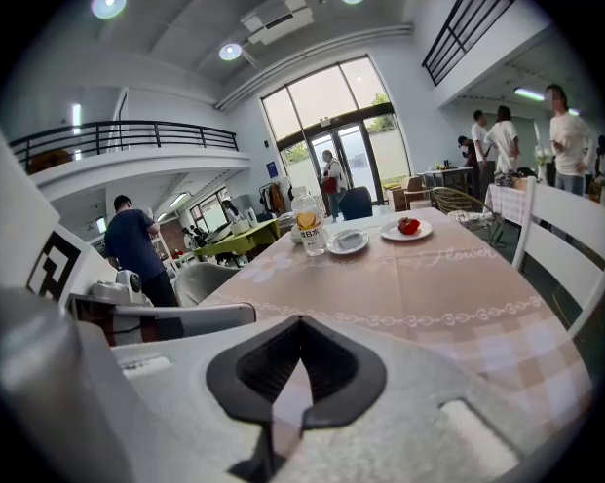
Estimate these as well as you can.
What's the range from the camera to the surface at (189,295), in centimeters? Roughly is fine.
about 59 centimeters
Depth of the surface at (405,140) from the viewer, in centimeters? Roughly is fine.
about 276 centimeters
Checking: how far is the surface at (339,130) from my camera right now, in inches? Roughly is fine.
about 131 inches
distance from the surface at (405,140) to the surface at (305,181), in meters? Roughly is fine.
about 2.90 meters
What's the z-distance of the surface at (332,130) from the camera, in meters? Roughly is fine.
about 3.35 meters
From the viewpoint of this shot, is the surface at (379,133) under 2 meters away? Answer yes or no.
no
